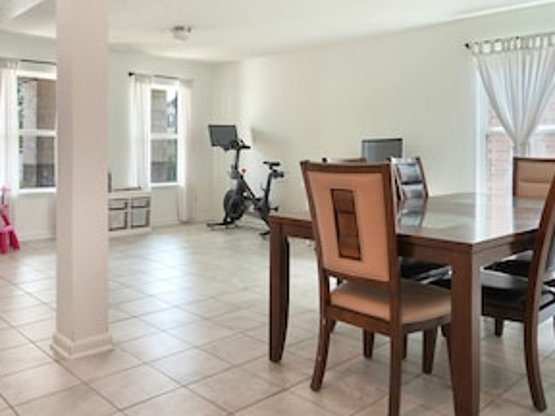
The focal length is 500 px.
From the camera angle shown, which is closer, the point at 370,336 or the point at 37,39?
the point at 370,336

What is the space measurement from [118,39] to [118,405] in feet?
15.0

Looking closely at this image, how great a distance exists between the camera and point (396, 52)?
544 centimetres

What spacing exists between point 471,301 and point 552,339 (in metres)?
1.52

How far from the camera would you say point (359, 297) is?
227 cm

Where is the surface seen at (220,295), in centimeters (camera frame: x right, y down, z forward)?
(-44, 63, 381)

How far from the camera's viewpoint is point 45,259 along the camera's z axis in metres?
4.80

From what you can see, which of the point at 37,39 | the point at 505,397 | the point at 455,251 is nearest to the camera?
the point at 455,251

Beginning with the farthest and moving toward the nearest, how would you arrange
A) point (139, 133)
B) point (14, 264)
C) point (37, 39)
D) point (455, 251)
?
1. point (139, 133)
2. point (37, 39)
3. point (14, 264)
4. point (455, 251)

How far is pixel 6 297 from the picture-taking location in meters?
3.58

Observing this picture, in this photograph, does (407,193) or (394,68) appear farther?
(394,68)

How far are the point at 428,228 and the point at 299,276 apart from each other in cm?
227

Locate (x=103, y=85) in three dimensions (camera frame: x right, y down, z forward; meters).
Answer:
(-0.94, -0.66, 2.54)

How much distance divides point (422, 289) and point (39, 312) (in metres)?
2.43

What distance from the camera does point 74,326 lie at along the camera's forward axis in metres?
2.59

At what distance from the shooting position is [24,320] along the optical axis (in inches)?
123

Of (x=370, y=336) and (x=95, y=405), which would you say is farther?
(x=370, y=336)

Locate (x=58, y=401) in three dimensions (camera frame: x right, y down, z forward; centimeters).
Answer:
(-95, 82, 219)

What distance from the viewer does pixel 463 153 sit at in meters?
5.01

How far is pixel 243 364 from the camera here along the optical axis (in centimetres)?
262

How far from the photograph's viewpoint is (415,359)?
112 inches

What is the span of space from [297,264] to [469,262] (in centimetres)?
310

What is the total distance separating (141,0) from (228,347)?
2988 millimetres
